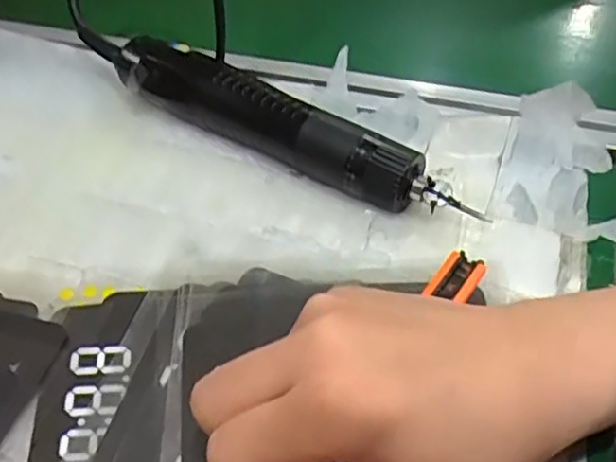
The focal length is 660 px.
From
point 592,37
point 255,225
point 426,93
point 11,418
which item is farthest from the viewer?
point 592,37

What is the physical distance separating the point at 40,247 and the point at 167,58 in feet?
0.433

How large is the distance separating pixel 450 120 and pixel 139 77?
18.5 cm

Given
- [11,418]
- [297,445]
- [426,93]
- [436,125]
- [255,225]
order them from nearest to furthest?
[297,445]
[11,418]
[255,225]
[436,125]
[426,93]

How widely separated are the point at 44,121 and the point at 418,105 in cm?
22.5

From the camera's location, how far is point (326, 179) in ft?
1.135

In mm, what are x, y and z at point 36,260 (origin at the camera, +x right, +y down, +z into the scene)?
(-131, 14, 317)

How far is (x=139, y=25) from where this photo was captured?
558mm

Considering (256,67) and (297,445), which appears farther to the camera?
(256,67)

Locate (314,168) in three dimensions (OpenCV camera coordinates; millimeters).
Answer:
(3, -33, 347)

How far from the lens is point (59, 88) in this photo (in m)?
0.410

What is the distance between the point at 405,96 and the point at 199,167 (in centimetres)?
14.1

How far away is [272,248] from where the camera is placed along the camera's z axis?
319mm

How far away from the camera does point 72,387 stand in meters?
0.267

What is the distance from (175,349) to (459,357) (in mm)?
129

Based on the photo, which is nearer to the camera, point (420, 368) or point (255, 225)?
point (420, 368)

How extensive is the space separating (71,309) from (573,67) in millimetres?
528

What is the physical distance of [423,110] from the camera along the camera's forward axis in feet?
1.292

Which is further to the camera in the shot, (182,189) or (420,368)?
(182,189)

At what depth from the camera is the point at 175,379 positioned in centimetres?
26.8

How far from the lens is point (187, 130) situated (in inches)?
15.10

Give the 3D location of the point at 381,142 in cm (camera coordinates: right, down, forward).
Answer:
(3.8, -4.5, 33.4)

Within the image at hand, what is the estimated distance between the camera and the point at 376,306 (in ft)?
0.712
